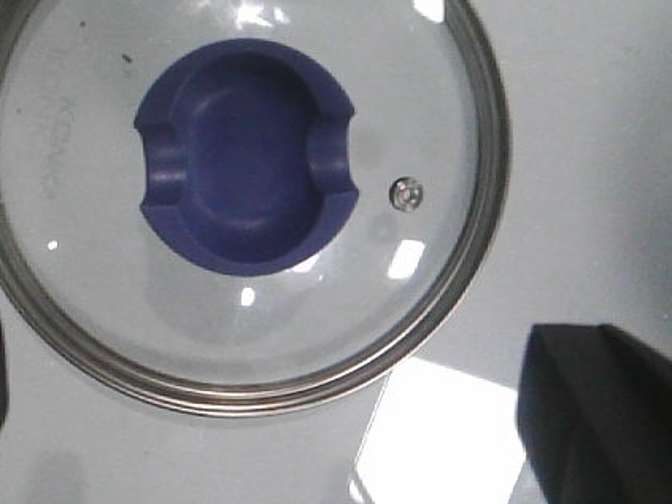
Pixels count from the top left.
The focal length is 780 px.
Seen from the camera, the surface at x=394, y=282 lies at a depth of 26.8 cm.
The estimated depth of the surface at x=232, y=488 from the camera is 27.1 cm.
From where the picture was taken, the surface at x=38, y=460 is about 26.0 cm away.
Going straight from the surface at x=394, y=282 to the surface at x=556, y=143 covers 7.1 cm.
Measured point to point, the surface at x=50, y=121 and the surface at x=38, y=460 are 11.2 cm apart.
